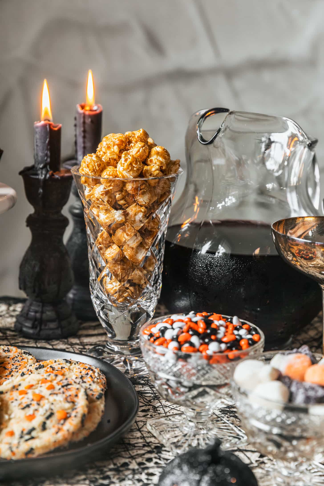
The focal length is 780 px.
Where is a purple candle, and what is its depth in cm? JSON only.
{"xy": [47, 137], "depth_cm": 79.2}
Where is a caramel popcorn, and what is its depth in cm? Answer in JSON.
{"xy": [126, 207], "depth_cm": 70.7}
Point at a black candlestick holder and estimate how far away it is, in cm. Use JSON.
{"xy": [47, 259], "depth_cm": 83.0}
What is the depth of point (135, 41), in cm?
103.9
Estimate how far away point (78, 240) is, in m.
0.89
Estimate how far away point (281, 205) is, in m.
0.79
